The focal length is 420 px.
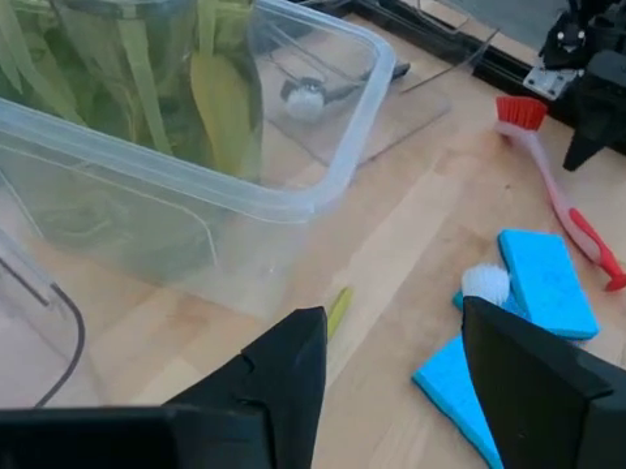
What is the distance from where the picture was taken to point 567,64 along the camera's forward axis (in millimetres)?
405

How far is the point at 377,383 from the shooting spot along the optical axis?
0.290 m

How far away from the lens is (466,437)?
26.8cm

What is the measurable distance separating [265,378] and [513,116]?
1.640ft

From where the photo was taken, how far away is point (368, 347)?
0.307 metres

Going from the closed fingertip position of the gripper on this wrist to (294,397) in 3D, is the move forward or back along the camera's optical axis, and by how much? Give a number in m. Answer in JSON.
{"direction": "back", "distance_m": 0.036}

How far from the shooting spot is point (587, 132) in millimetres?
375

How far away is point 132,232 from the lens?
27.2cm

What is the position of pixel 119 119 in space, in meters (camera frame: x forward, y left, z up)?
(0.230, 0.100, 0.060)

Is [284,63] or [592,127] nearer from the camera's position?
[284,63]

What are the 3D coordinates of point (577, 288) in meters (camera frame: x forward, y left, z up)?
(0.347, -0.231, -0.047)

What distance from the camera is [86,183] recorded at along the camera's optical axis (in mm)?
236

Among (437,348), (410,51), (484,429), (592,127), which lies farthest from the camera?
(410,51)

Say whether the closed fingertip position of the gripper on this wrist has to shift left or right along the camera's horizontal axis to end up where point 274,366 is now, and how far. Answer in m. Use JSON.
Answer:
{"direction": "left", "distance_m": 0.026}

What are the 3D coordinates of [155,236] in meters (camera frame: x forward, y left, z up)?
(0.265, 0.094, -0.001)

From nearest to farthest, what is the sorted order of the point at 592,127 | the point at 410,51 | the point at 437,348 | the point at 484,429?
the point at 484,429 → the point at 437,348 → the point at 592,127 → the point at 410,51

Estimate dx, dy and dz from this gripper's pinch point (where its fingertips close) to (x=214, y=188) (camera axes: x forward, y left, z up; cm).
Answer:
(7.6, 6.2, 4.0)

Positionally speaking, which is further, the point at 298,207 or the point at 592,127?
the point at 592,127

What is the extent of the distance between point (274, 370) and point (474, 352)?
0.161ft

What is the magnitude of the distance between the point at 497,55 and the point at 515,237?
0.362 meters

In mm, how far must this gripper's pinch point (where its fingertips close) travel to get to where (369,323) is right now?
217

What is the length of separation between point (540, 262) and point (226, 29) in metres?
0.313

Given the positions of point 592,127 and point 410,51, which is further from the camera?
point 410,51

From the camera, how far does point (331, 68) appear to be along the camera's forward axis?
32.1 cm

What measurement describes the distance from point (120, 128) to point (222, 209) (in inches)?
2.91

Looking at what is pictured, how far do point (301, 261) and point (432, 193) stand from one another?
16.1 centimetres

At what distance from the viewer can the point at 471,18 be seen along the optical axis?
0.693 m
